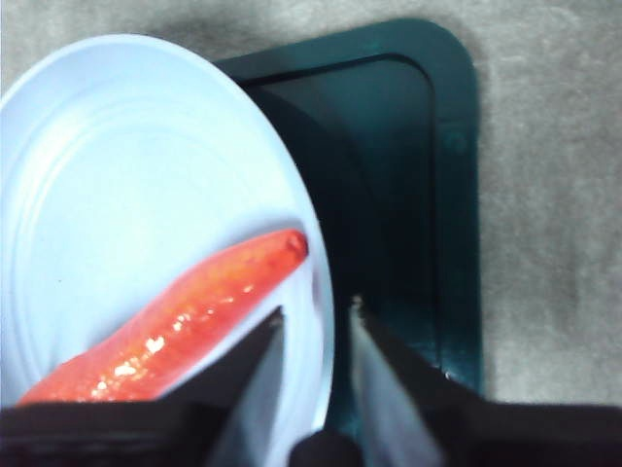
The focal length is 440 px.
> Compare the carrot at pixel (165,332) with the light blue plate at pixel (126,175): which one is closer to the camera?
The carrot.
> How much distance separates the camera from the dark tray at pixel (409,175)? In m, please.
0.14 m.
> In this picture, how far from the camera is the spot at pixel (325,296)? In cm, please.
13 cm.
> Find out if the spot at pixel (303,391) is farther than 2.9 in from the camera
Yes.
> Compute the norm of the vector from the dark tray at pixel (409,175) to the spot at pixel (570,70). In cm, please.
5 cm.
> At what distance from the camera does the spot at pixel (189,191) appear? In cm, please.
17 cm.
